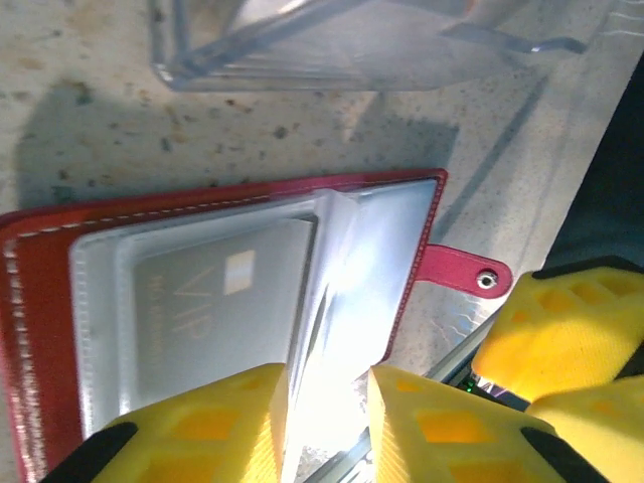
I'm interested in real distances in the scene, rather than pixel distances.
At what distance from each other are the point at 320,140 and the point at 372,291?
0.224ft

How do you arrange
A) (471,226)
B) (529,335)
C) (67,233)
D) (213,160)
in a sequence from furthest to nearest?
1. (471,226)
2. (529,335)
3. (213,160)
4. (67,233)

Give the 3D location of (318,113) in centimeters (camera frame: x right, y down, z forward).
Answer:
(-0.1, -3.5, 10.7)

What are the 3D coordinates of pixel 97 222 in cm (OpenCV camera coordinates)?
(-4.0, -0.3, 6.9)

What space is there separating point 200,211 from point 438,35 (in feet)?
0.343

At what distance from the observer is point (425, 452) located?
0.183 ft

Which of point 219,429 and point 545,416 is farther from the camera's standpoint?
point 545,416

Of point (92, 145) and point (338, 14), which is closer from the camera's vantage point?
point (92, 145)

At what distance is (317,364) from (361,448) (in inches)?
5.87

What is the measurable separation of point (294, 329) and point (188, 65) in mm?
80

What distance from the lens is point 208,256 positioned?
0.285 ft

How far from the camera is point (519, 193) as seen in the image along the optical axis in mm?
302

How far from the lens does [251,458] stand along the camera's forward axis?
0.186ft

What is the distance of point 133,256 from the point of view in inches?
2.88

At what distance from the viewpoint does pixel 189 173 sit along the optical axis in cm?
8.6

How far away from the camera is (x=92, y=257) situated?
2.68 inches

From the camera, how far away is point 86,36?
0.062 metres

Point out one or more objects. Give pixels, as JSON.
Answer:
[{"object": "clear pocket leaf", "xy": [332, 262]}]
